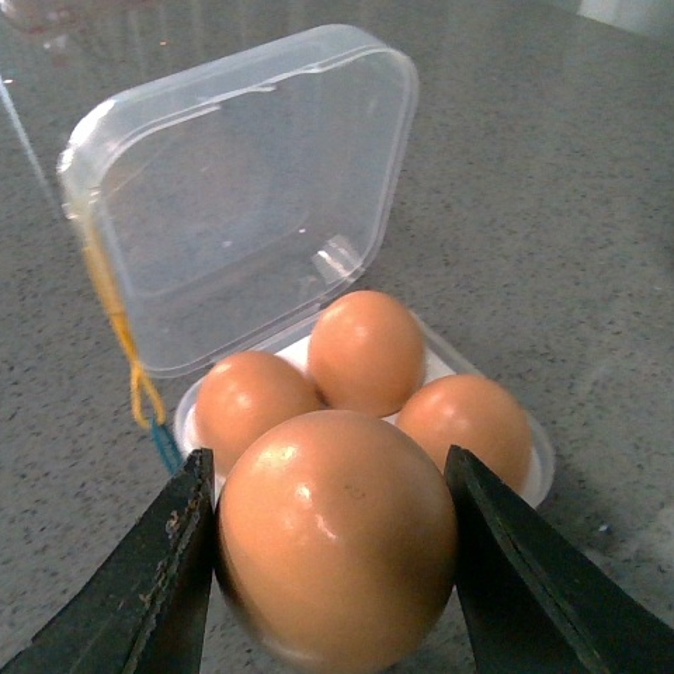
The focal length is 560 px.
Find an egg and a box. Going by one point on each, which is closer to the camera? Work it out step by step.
Egg: at (337, 532), depth ≈ 7.9 cm
Box: at (194, 183), depth ≈ 17.4 cm
Depths: 7.9 < 17.4
Closer to the camera: egg
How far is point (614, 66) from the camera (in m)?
0.408
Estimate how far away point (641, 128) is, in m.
0.352
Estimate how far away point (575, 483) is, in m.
0.204
